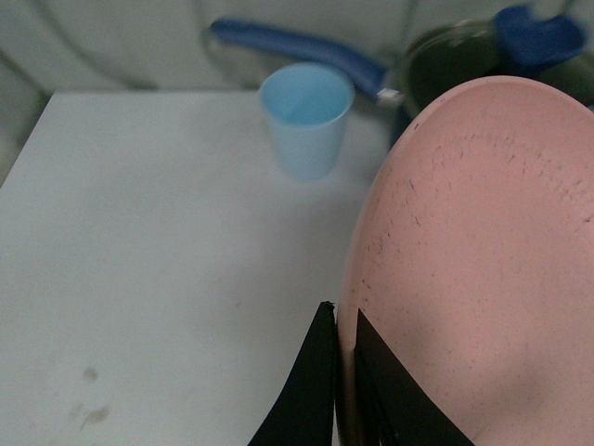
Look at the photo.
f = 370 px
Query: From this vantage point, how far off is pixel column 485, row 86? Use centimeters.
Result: 14.3 centimeters
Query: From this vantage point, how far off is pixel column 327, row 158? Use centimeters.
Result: 32.1 centimeters
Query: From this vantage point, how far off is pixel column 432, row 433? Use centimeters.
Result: 6.0 centimeters
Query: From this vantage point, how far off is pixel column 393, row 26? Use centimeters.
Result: 32.1 centimeters
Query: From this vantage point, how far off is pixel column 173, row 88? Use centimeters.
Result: 41.3 centimeters
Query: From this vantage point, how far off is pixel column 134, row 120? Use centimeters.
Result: 38.9 centimeters
